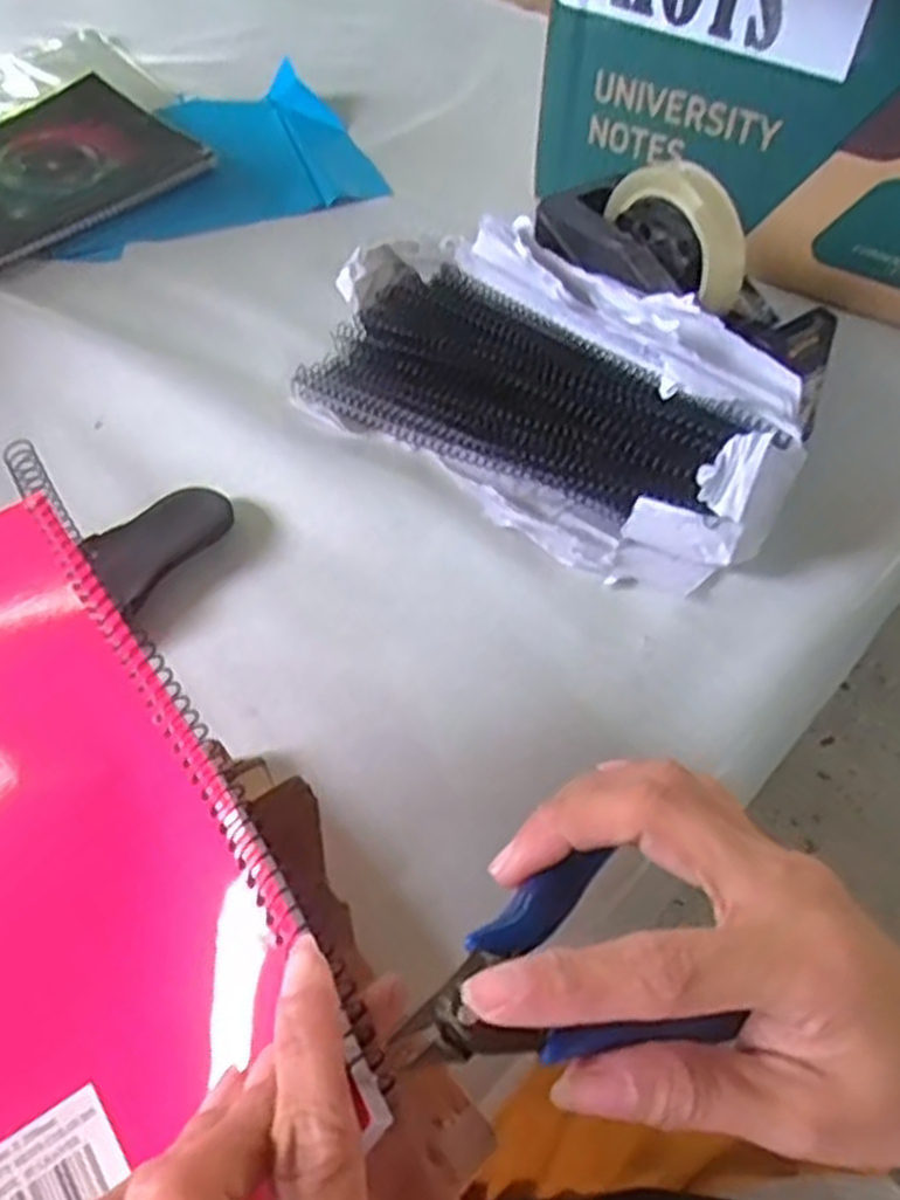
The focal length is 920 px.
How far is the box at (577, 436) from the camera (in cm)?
53.9
